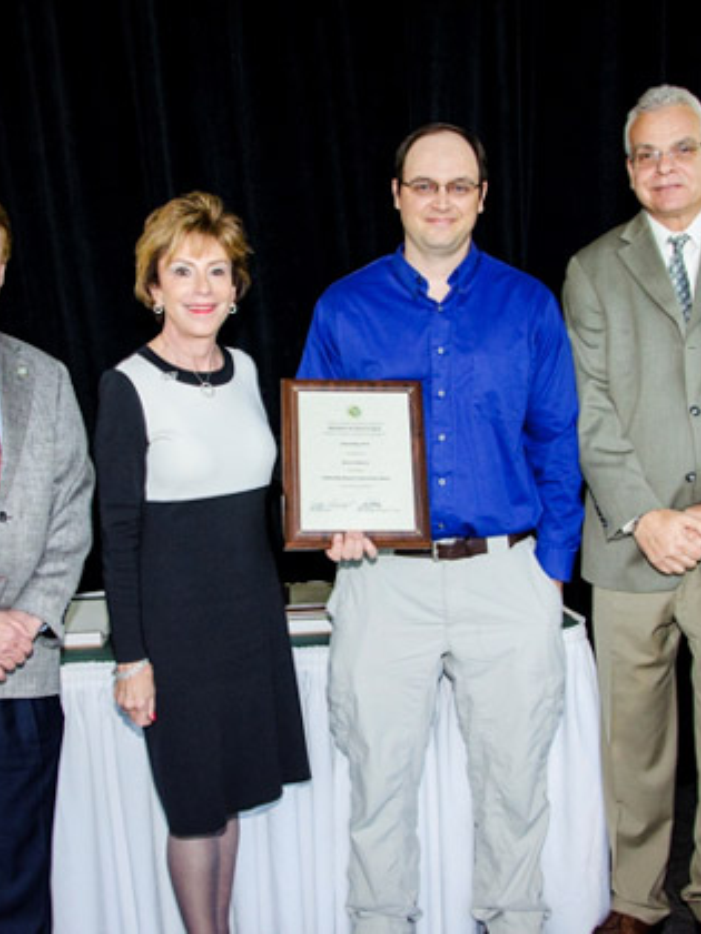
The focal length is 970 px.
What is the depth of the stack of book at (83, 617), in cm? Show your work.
Edge pixels: (85, 592), (85, 650)
Actual size ≈ 15.6 cm
Size in pixels = 650 − 592 = 58 px
Distance = focal length × actual size / size in pixels = 970 × 15.6 / 58 = 260.9 cm
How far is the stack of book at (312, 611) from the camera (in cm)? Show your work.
Edge pixels: (309, 580), (309, 636)
Actual size ≈ 15.0 cm
Size in pixels = 636 − 580 = 56 px
Distance = focal length × actual size / size in pixels = 970 × 15.0 / 56 = 259.8 cm
